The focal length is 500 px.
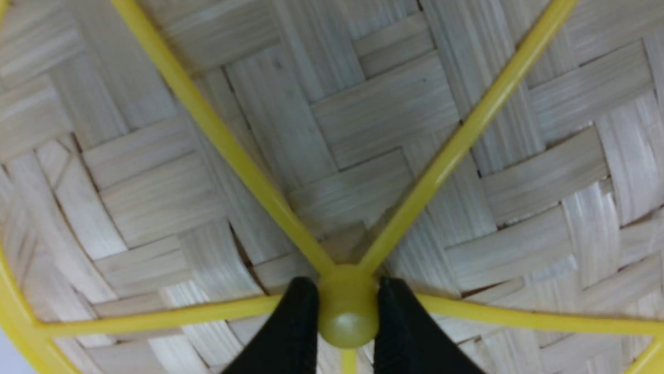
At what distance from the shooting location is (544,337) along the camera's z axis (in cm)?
13.2

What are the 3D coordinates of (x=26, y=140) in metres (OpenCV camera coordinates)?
(-0.068, -0.010, 0.113)

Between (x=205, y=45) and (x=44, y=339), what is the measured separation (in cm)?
9.1

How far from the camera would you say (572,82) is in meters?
0.11

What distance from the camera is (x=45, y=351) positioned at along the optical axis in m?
0.14

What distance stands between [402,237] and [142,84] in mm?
66

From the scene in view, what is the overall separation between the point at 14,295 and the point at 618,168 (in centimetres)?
15.0

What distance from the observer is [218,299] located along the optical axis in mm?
125

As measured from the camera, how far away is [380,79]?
0.11 m

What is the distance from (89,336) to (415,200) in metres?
0.09

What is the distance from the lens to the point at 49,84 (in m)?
0.11

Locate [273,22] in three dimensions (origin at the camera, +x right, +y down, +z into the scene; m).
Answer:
(-0.012, -0.033, 0.101)

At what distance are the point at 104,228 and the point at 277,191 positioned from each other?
0.04m

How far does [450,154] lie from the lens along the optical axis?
0.361 feet

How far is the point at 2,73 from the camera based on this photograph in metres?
0.11

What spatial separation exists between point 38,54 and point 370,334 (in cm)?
9.1

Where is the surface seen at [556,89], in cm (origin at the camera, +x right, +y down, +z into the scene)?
(4.8, -2.1, 10.8)

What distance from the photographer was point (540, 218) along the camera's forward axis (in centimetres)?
11.7
